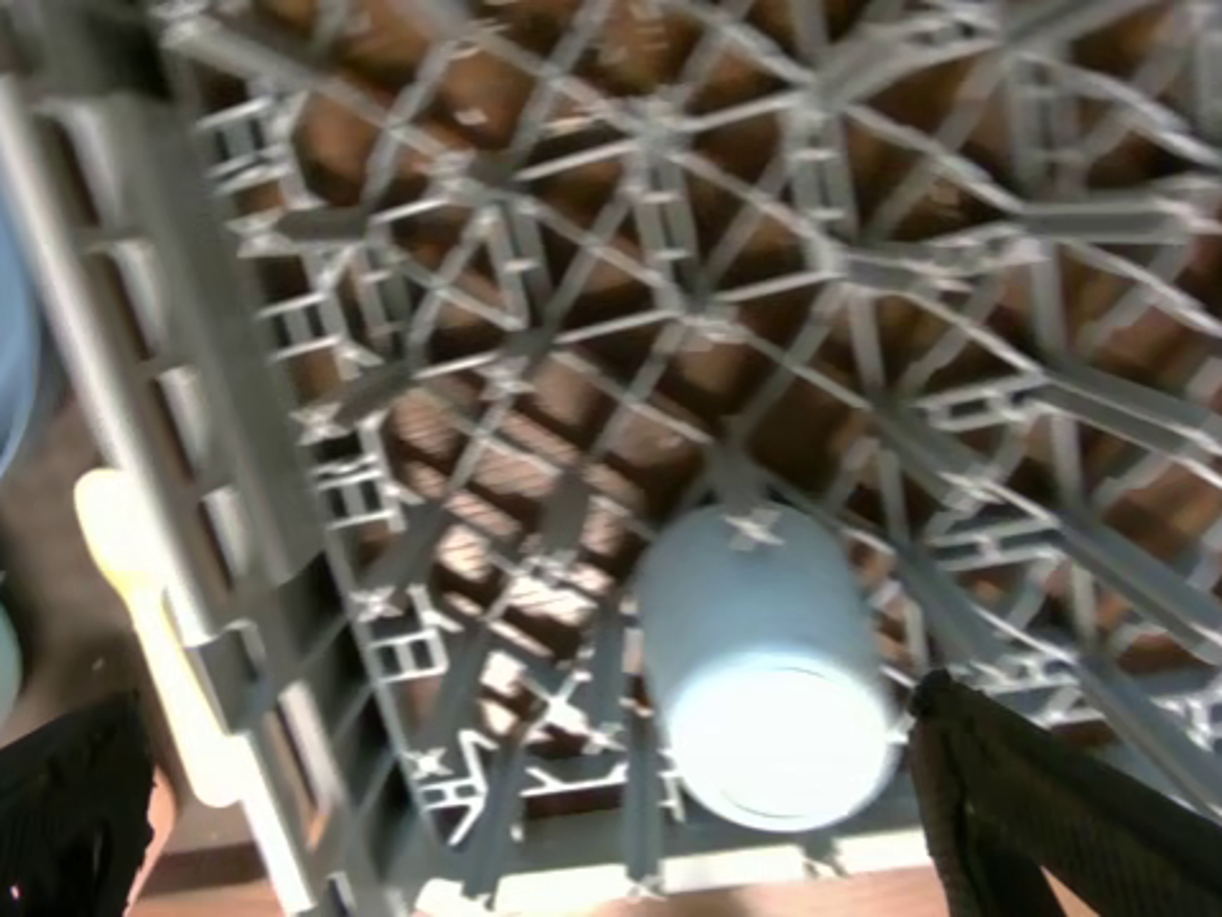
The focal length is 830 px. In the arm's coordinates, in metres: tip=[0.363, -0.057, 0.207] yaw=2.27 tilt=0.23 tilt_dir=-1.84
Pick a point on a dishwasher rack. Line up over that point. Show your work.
Dishwasher rack: pixel (467, 327)
Where the gripper would land: (595, 415)
Offset right in the picture ~ -0.046 m
Offset up in the picture ~ 0.031 m
Picture right, in the arm's axes = (cos(yaw), sin(yaw)) = (cos(2.27), sin(2.27)) = (-0.644, 0.765)
Picture up, in the arm's axes = (-sin(yaw), cos(yaw)) = (-0.765, -0.644)
Move = offset right * picture right + offset up * picture up = -0.046 * (-0.644, 0.765) + 0.031 * (-0.765, -0.644) = (0.006, -0.055) m
New position = tip + move = (0.363, -0.057) + (0.006, -0.055) = (0.369, -0.112) m
Distance to move = sqrt(0.006**2 + (-0.055)**2) = 0.055 m
Lined up already (within 0.02 m)? 0.055 >= 0.02, so no
